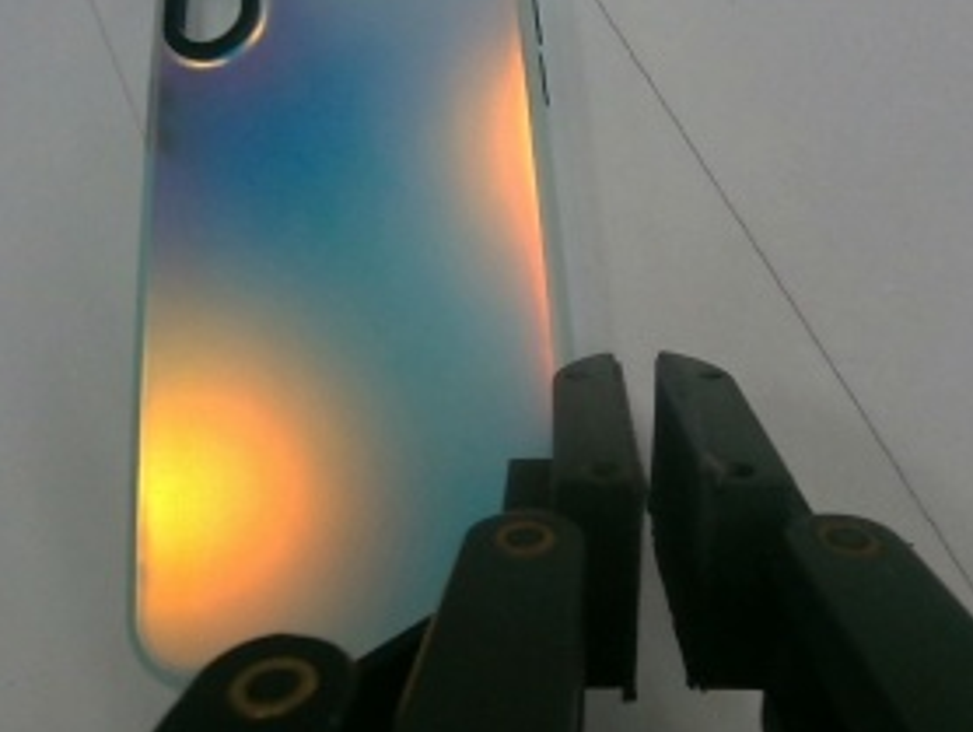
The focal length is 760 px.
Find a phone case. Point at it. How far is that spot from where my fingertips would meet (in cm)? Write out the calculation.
Where the fingertips would meet: at (625, 425), depth ≈ 11.2 cm
Phone case: at (348, 348), depth ≈ 13.5 cm
Forward = object depth - fingertip depth = 13.5 - 11.2 = 2.3 cm
Right of the fingertips ≈ -4.7 cm
Down from the fingertips ≈ -1.2 cm
Distance = sqrt(forward^2 + right^2 + down^2) = sqrt(2.3^2 + (-4.7)^2 + (-1.2)^2) = 5.4 cm
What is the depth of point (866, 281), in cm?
12.7
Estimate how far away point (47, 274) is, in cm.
14.7
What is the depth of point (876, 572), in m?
0.07
